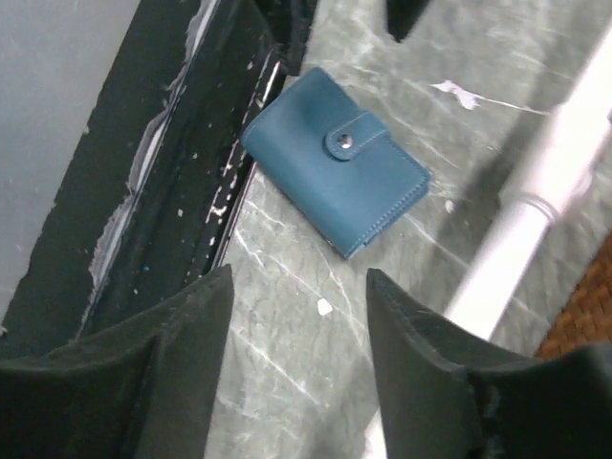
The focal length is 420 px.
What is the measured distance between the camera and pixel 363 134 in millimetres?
256

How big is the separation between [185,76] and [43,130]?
0.107 meters

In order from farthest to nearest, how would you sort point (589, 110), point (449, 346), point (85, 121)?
point (85, 121)
point (589, 110)
point (449, 346)

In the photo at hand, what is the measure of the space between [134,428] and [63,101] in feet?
0.978

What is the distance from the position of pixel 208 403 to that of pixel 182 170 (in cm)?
19.8

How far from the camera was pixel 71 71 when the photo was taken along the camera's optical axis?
30.4 cm

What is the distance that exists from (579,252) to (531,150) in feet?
0.290

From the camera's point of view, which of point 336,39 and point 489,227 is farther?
point 336,39

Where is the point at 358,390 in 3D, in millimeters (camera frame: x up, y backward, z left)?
(-99, -255, -32)

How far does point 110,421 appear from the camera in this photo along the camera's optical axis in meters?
0.064

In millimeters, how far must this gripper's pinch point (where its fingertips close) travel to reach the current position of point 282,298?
122

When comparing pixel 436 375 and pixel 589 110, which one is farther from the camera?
pixel 589 110

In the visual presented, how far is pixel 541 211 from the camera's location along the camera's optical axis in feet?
0.700

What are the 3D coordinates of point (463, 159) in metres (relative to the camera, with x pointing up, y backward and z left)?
(0.048, -0.282, -0.108)

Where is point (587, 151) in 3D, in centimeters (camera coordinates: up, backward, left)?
(4.2, -21.6, -15.0)

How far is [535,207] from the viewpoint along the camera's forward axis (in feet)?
0.701

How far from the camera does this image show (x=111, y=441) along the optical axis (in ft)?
0.212

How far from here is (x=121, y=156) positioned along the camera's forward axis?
0.944 feet

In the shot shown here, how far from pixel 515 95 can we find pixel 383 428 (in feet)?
0.867

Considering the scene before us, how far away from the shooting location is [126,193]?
28.2 cm

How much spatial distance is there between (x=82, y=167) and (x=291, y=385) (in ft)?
0.668

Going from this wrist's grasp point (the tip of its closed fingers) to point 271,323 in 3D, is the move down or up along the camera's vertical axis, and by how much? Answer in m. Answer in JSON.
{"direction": "down", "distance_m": 0.042}

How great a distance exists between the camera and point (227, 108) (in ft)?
0.974

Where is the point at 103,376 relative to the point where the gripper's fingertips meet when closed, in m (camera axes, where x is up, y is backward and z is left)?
(-0.004, 0.088, 0.027)

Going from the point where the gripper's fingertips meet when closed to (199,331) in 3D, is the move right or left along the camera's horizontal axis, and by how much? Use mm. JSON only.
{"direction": "left", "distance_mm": 25}

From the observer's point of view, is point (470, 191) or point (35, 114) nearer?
point (470, 191)

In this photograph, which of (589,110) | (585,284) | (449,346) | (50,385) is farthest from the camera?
(585,284)
